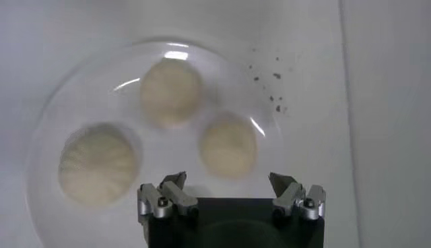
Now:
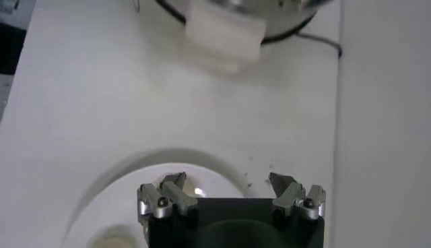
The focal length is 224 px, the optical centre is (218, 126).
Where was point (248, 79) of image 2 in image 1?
out of view
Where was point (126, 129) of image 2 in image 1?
[101, 14]
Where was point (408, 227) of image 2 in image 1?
out of view
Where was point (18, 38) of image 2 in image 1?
out of view
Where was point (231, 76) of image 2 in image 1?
out of view
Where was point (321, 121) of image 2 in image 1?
[323, 17]
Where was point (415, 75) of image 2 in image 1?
out of view
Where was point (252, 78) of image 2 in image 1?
out of view
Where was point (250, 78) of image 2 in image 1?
out of view
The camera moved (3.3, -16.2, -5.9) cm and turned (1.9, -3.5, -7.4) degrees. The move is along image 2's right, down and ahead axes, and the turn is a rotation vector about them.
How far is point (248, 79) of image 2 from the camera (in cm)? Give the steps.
Same point in image 1: out of view, so can't triangulate
Depth ≈ 44.9 cm
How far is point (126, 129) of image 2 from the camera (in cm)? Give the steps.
Same point in image 1: (101, 14)
Lens distortion: small
Without the rotation = (101, 14) rotated by (-1.9, 3.5, 7.4) degrees = (134, 13)
Parallax in y = 13 - 129 = -116 px
Pixels from centre = 13 - 126 = -113 px
Depth = (focal length · move down - pixels from centre · move ahead) / parallax = (224 · (-16.2) - (-113) · (-5.9)) / (-116) = (-3628.8 - 666.7) / (-116) = -4295.5 / (-116) = 37.0 cm
